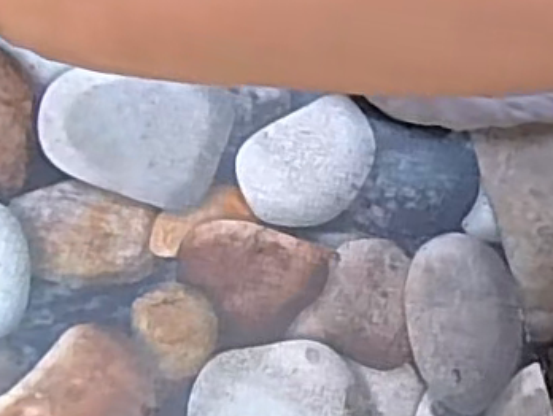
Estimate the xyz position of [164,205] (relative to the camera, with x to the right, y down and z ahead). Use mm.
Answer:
(-61, -1, 495)

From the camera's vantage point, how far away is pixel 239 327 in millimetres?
481

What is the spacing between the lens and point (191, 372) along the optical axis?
0.471 m

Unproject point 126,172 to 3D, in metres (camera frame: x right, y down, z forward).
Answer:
(-0.082, -0.020, 0.499)

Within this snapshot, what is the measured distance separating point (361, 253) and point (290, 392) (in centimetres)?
8.6

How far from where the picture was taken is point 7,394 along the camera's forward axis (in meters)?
0.458

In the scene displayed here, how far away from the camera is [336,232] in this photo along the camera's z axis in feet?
1.648

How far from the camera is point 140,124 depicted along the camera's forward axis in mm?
508

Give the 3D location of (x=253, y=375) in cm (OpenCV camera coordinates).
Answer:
(-1.2, 8.8, 47.5)

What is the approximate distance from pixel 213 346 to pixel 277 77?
17.5cm

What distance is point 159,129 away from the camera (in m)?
0.508

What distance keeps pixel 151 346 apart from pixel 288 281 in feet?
0.265

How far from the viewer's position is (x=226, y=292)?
486 millimetres

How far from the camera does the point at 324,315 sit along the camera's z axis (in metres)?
0.488

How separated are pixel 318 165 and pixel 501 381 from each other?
15.6 centimetres

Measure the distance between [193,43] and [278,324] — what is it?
0.182 meters

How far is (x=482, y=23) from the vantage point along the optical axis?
300 mm

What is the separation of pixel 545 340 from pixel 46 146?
323 mm
